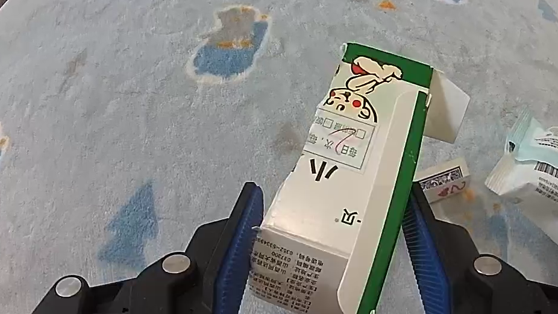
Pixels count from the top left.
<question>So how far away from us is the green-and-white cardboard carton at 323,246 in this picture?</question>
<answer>Approximately 9.8cm</answer>
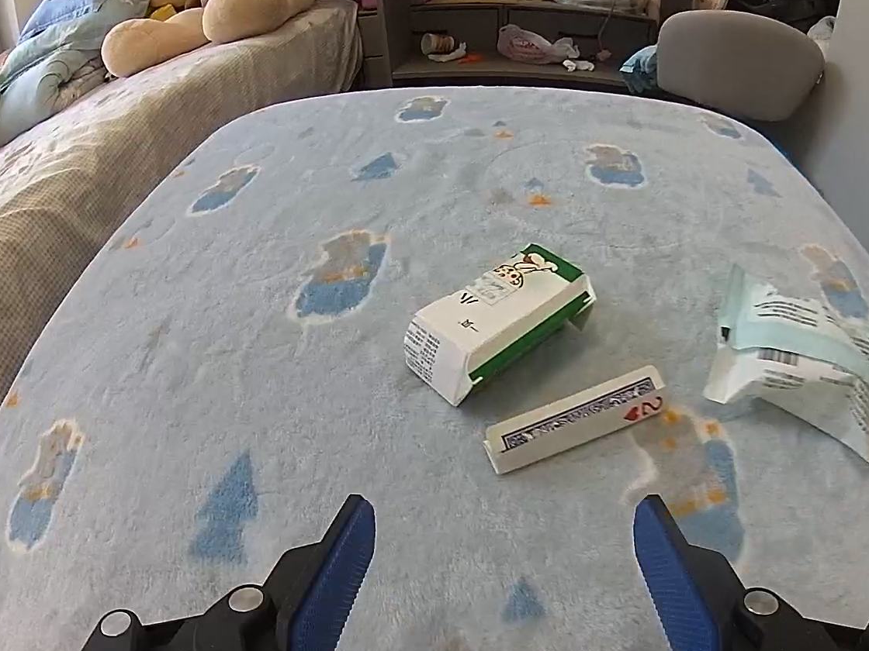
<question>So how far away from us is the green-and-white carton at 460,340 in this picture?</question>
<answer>Approximately 19.7cm</answer>
